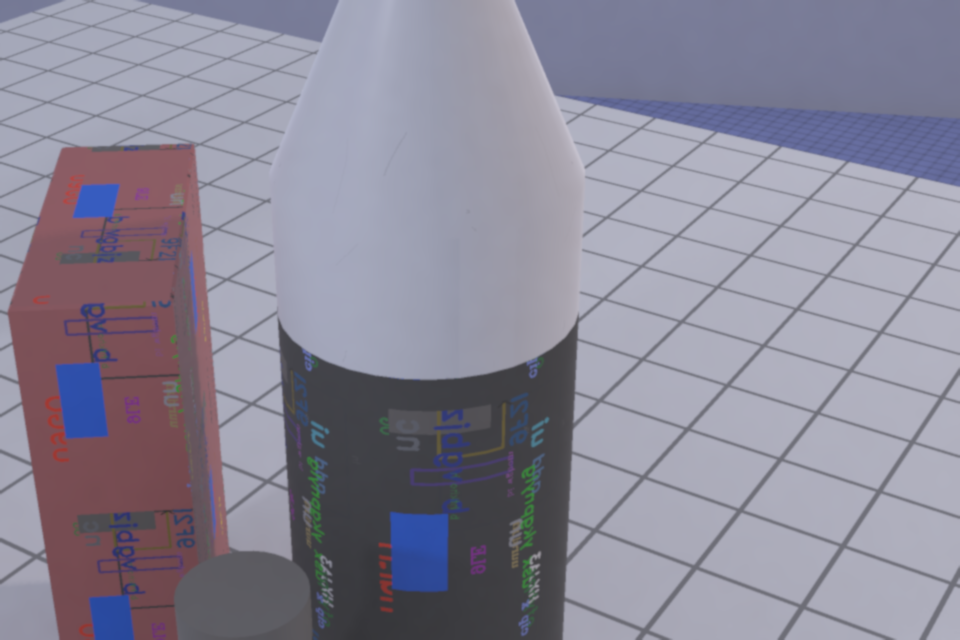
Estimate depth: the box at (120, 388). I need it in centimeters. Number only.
37.4
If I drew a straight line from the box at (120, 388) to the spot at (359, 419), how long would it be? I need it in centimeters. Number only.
6.1
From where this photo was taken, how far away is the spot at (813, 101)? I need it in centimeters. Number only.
336.2
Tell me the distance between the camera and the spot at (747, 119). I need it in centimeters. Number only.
331.7
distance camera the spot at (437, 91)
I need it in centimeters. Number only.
33.2
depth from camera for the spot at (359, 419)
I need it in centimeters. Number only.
36.2
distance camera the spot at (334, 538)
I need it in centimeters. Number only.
38.5
